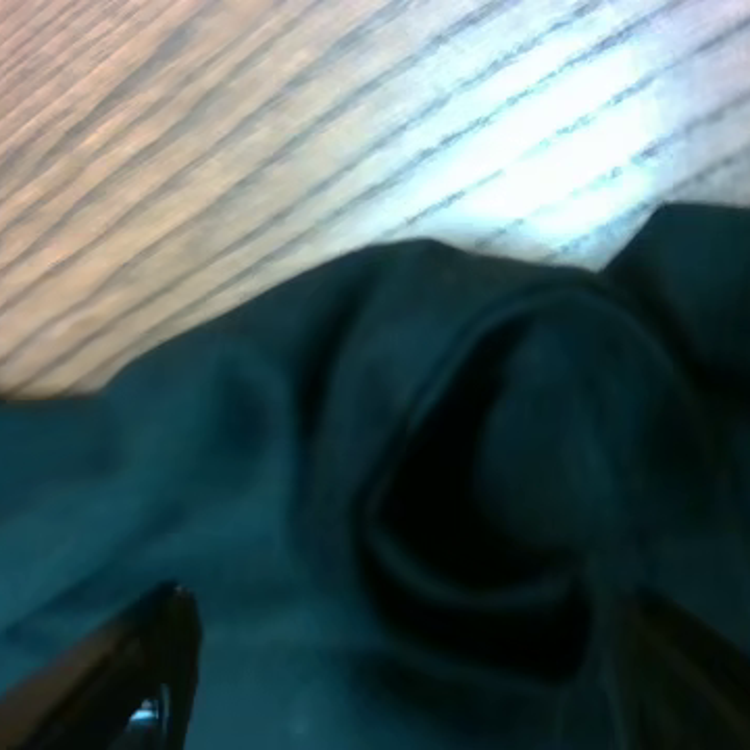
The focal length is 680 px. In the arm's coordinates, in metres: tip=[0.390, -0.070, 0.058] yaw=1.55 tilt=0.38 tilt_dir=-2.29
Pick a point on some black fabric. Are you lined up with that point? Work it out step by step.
Black fabric: pixel (463, 444)
Going straight down, the gripper lands at: (482, 476)
Offset right in the picture ≈ -0.004 m
Offset up in the picture ≈ 0.007 m
Picture right, in the arm's axes = (cos(yaw), sin(yaw)) = (cos(1.55), sin(1.55)) = (0.021, 1.000)
Picture up, in the arm's axes = (-sin(yaw), cos(yaw)) = (-1.000, 0.021)
Move = offset right × picture right + offset up × picture up = -0.004 × (0.021, 1.000) + 0.007 × (-1.000, 0.021) = (-0.007, -0.004) m
Target = tip + move = (0.390, -0.070) + (-0.007, -0.004) = (0.383, -0.074) m
Length of the move = √((-0.007)² + (-0.004)²) = 0.008 m
Lined up (within 0.02 m)? 0.008 < 0.02, so yes
